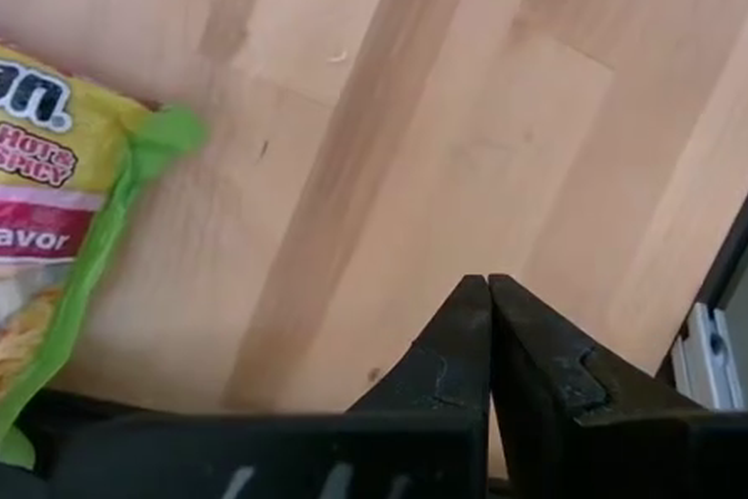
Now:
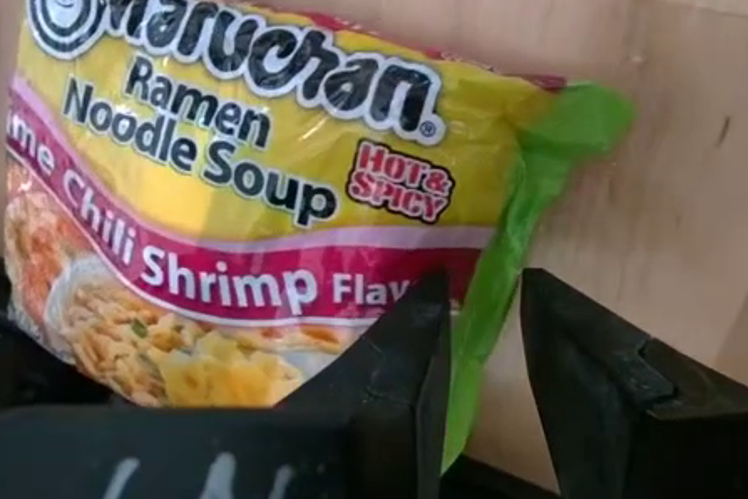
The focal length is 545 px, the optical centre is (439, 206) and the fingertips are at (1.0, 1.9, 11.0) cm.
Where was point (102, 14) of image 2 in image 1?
out of view
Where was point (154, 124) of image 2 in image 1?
out of view
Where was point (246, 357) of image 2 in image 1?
out of view
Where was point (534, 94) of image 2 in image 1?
[140, 110]
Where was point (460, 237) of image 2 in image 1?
[79, 200]
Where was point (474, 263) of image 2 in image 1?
[89, 220]
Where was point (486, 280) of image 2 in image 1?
[96, 234]
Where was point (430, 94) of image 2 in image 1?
[61, 98]
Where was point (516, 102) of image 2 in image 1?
[127, 114]
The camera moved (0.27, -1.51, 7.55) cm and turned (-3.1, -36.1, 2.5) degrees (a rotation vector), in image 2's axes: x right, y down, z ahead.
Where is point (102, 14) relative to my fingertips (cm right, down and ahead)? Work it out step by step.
In image 1: out of view, so can't triangulate
Depth ≈ 11.2 cm
Right of the camera = (x − centre x) × depth / focal length = (102 − 439) × 11.2 / 545 = -6.9 cm
Down from the camera = (y − centre y) × depth / focal length = (14 − 206) × 11.2 / 545 = -3.9 cm
Offset = (right, down, depth) − fingertips = (-6.9, -3.9, 11.2) − (1.0, 1.9, 11.0) = (-7.9, -5.8, 0.2) cm
If I closed now, would that point be between the fingertips? no
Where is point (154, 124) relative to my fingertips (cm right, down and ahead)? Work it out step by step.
In image 1: out of view, so can't triangulate
Depth ≈ 10.8 cm
Right of the camera = (x − centre x) × depth / focal length = (154 − 439) × 10.8 / 545 = -5.6 cm
Down from the camera = (y − centre y) × depth / focal length = (124 − 206) × 10.8 / 545 = -1.6 cm
Offset = (right, down, depth) − fingertips = (-5.6, -1.6, 10.8) − (1.0, 1.9, 11.0) = (-6.6, -3.5, -0.2) cm
If I closed now, would that point be between the fingertips? no
